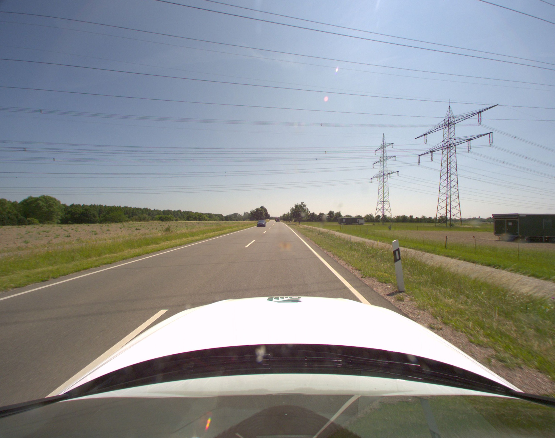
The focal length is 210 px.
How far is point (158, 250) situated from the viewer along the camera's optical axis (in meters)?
10.5

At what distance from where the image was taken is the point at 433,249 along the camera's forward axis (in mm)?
15973

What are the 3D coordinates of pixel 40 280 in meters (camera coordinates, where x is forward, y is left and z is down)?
(5.41, 6.29, 1.61)

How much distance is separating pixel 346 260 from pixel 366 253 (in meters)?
2.13

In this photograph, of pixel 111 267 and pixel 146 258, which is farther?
pixel 146 258

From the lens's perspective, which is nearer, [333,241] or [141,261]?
[141,261]

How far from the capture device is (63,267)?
271 inches

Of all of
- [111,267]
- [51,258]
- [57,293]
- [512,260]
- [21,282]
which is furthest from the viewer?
[512,260]

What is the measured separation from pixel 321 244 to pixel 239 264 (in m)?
6.10

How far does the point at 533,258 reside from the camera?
42.5 ft

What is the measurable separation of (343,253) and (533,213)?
32.6m

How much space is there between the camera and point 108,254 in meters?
9.52

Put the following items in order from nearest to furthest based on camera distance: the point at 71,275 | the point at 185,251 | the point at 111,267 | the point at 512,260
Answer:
the point at 71,275, the point at 111,267, the point at 185,251, the point at 512,260

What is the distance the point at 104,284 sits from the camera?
16.6ft

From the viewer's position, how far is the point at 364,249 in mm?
10414

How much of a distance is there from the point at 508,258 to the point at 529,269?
3504mm

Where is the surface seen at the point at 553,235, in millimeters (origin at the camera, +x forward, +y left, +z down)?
(25382, -33258, 2167)

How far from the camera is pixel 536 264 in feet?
36.7

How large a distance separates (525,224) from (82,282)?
1582 inches

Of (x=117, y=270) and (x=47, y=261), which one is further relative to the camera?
(x=47, y=261)

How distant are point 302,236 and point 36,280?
49.2 ft

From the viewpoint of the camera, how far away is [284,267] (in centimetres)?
655

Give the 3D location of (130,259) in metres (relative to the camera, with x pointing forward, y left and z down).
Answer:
(8.10, 5.89, 1.62)
